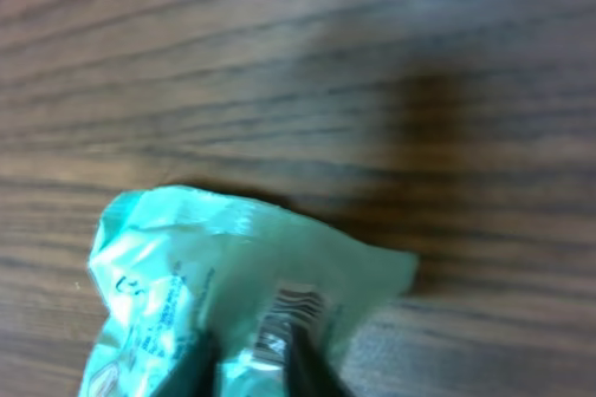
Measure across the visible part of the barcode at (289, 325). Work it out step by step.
Physical size ≈ 2.0 cm
Endpoints: (276, 365), (303, 285)
Size in pixels = √((303 − 276)² + (365 − 285)²) = 84 px
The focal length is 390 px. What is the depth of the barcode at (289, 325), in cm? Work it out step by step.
Depth = focal length × physical size / size in pixels = 390 × 2.0 / 84 = 9.3 cm
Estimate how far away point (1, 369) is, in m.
0.162
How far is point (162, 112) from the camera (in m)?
0.106
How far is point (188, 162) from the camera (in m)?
0.108
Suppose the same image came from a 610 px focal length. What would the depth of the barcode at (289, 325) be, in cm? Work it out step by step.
Depth = focal length × physical size / size in pixels = 610 × 2.0 / 84 = 14.5 cm
